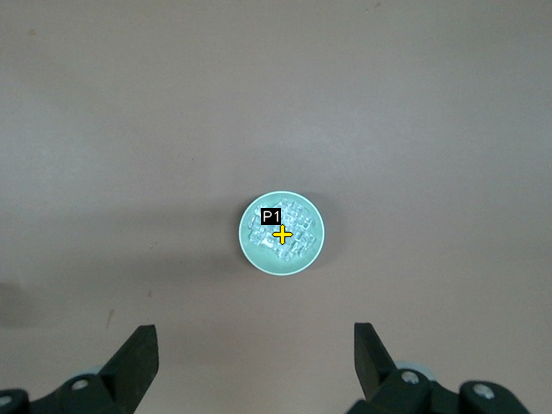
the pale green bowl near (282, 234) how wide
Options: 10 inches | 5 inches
5 inches
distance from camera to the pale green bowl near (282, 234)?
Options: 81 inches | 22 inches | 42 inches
22 inches
